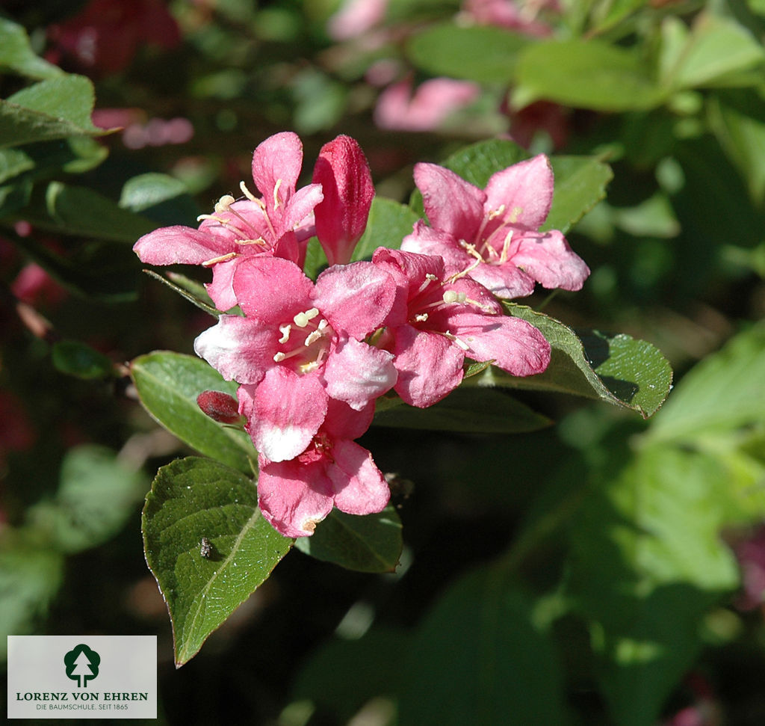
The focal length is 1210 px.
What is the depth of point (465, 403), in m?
0.277
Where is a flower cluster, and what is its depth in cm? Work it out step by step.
Position in the image: (358, 310)
Edges: (208, 411), (550, 179)
Apparent span = √((550 − 208)² + (411 − 179)²) = 413 px
Physical span ≈ 8.6 cm
Distance from the camera = focal length × physical span ÷ apparent span = 1210 × 8.6 ÷ 413 = 25.2 cm
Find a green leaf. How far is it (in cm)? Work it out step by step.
Position in the image: (224, 538)
Edges: (189, 659), (208, 460)
Apparent span = √((208 − 189)² + (659 − 460)²) = 200 px
Physical span ≈ 4.1 cm
Distance from the camera = focal length × physical span ÷ apparent span = 1210 × 4.1 ÷ 200 = 24.8 cm
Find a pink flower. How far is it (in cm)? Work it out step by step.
Position in the image: (299, 347)
Edges: (246, 428), (356, 262)
Apparent span = √((356 − 246)² + (428 − 262)²) = 199 px
Physical span ≈ 4.0 cm
Distance from the camera = focal length × physical span ÷ apparent span = 1210 × 4.0 ÷ 199 = 24.3 cm
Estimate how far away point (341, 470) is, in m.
0.251
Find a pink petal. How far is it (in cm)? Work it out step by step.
Position in the image: (343, 197)
Edges: (340, 262), (344, 137)
Apparent span = √((344 − 340)² + (262 − 137)²) = 125 px
Physical span ≈ 2.8 cm
Distance from the camera = focal length × physical span ÷ apparent span = 1210 × 2.8 ÷ 125 = 27.1 cm
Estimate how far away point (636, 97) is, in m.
0.379
